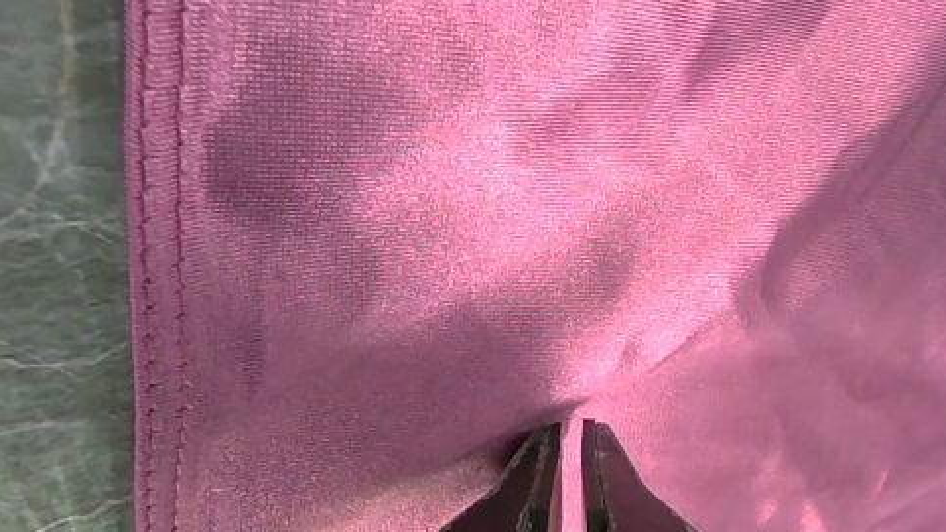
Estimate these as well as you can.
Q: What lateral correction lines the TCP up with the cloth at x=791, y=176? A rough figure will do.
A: 4 centimetres right or so.
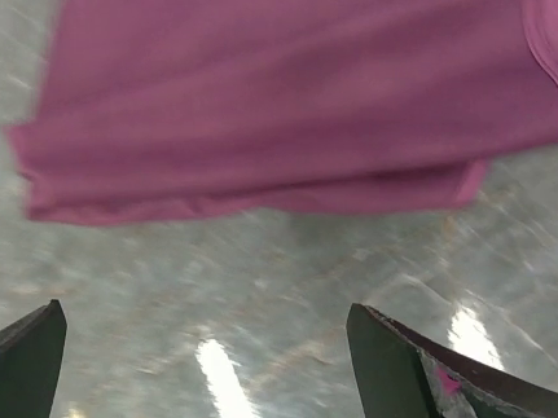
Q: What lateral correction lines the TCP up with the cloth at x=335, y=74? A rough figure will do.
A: 6 centimetres right or so.
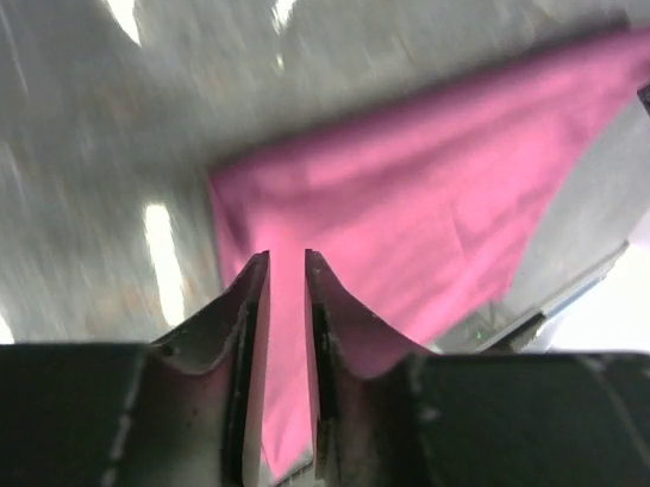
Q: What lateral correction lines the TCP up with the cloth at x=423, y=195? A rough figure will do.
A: 7 centimetres right or so.
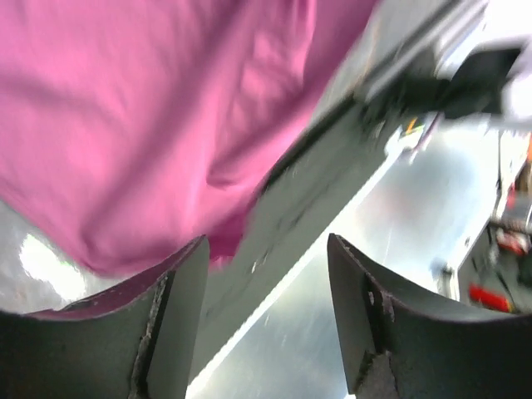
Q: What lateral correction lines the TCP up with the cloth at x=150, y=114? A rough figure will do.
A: 10 centimetres left or so.
